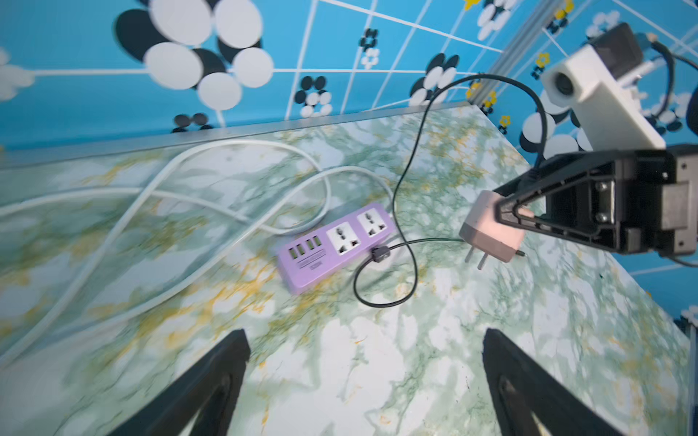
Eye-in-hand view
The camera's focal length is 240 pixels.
Suppose you list the objects from nearest to farthest relative to the camera. Is the charger located at [491, 233] listed later than the strip located at [332, 245]? No.
Where should a robot be, left or right of the charger located at [491, 233], to push it away from the side edge of the picture it's nearest? Right.
Going straight to the charger located at [491, 233] from the strip located at [332, 245], does the wrist move toward the image's left or right side? Right.
Which would a tape measure from the camera show a smaller reading for, the charger located at [491, 233] or the strip located at [332, 245]? The charger.
